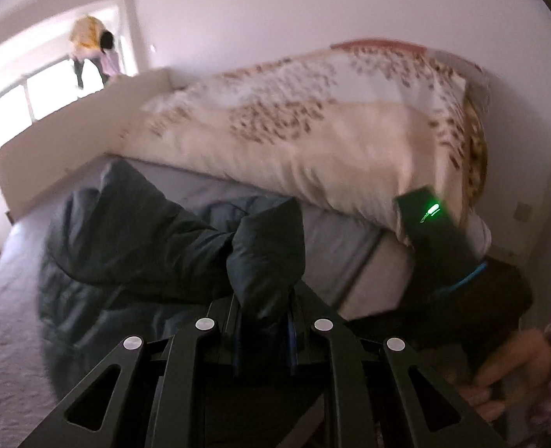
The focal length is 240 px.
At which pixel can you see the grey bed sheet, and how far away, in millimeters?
(342, 238), 384 millimeters

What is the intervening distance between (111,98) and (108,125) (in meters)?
0.243

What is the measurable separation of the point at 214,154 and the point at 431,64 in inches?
28.05

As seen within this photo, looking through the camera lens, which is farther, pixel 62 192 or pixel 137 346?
pixel 62 192

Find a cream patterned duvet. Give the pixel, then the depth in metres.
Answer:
[327, 137], 0.520 metres

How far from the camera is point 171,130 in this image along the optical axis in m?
0.878

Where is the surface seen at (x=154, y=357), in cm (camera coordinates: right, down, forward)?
(-4.0, 4.5, 6.3)

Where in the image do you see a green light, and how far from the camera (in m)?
(433, 208), 0.145 m

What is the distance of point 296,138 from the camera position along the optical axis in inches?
22.10

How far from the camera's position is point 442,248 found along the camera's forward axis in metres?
0.128

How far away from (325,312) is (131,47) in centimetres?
301.8

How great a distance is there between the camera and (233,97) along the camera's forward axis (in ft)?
2.681

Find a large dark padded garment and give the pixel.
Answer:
(128, 238)

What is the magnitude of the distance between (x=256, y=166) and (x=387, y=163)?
0.924 feet

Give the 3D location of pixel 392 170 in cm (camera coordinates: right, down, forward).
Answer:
(20.5, -9.1, 37.1)

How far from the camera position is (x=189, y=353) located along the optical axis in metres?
0.063

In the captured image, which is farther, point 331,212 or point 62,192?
point 62,192

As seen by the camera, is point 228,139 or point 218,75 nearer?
point 228,139

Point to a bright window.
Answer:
[7,97]

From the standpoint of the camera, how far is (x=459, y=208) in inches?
13.14

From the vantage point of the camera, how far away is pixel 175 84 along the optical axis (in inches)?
68.52

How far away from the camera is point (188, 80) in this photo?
5.244ft
